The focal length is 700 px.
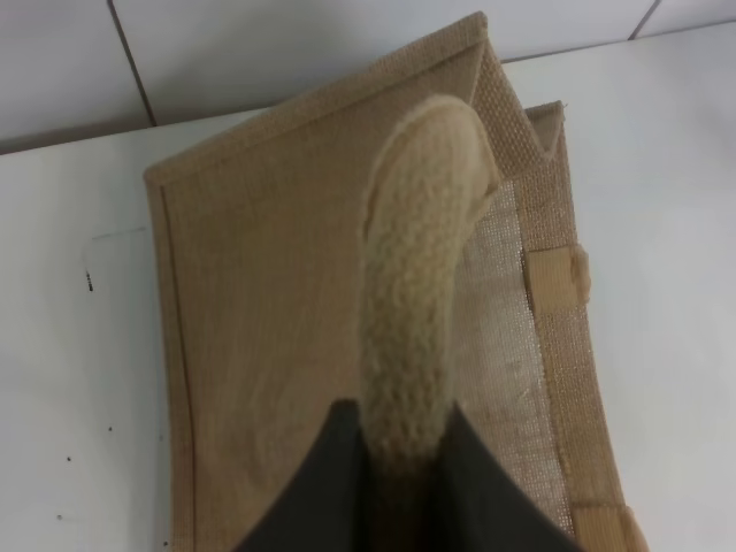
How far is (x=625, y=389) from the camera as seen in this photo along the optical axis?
43.4cm

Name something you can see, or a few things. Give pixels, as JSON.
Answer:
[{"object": "handle", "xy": [414, 277]}, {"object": "bag", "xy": [266, 334]}]

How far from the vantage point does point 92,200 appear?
452 mm

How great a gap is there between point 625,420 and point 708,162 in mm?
190

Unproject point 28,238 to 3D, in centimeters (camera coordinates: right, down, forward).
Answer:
(-21.7, -2.6, 44.2)

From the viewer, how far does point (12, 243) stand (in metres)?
0.440

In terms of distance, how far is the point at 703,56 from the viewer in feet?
1.658

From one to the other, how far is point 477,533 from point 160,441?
1.237ft

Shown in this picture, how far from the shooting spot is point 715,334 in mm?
452

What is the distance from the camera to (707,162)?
48.1 centimetres

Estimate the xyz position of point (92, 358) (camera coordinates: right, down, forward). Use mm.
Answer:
(-172, 47, 429)

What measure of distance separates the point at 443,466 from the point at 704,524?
1.299ft

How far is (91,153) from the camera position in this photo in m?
0.460

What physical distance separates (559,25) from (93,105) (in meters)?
0.314

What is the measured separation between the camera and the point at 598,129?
18.80 inches
